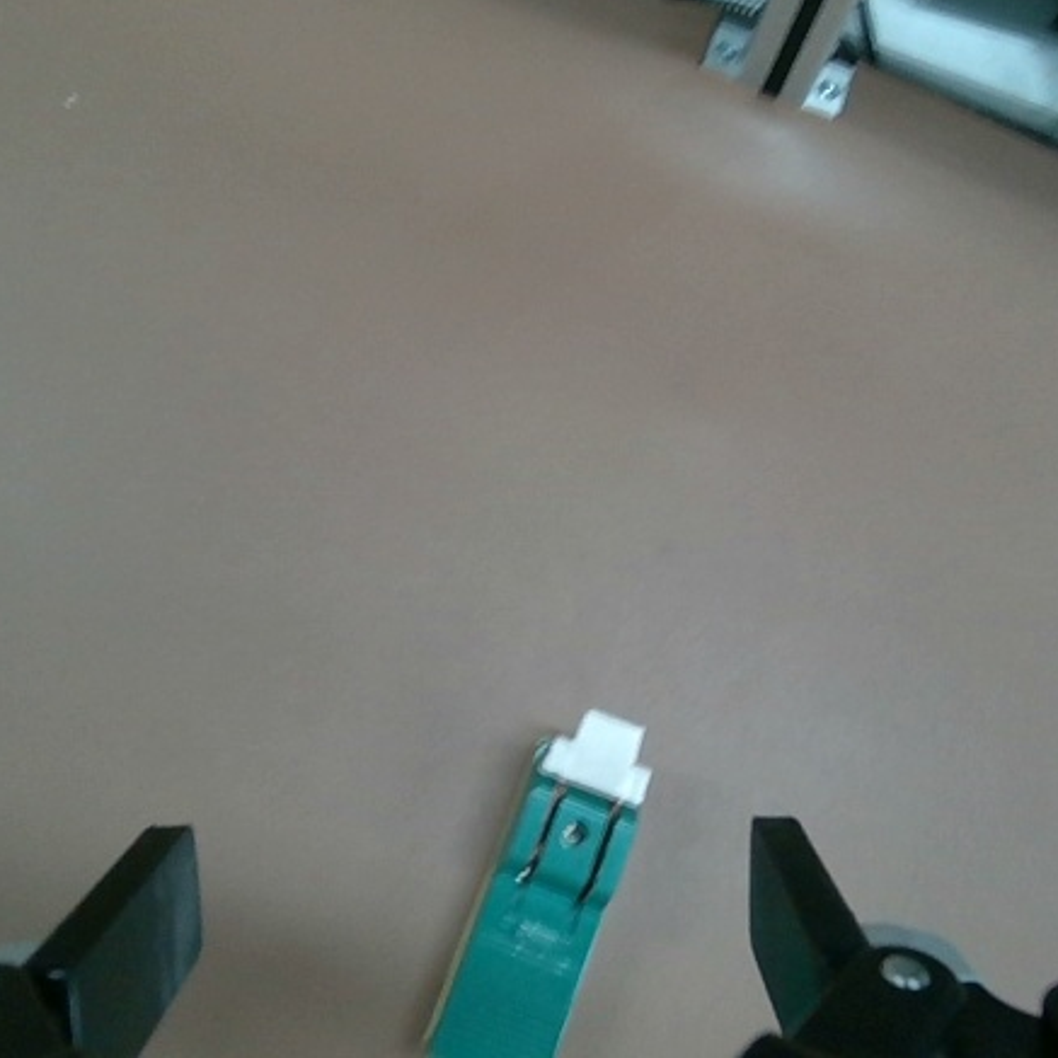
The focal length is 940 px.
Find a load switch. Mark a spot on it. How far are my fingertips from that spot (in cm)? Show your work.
Where the fingertips would meet: at (478, 842), depth ~ 16.4 cm
Load switch: at (543, 926), depth ~ 33.9 cm
Ahead = object depth - fingertip depth = 33.9 - 16.4 = 17.5 cm
Right of the fingertips ~ 1.2 cm
Down from the fingertips ~ 9.7 cm
Total distance = sqrt(ahead**2 + right**2 + down**2) = sqrt(17.5**2 + 1.2**2 + 9.7**2) = 20.0 cm
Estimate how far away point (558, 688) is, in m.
0.397
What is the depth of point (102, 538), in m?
0.397
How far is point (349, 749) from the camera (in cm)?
38.2
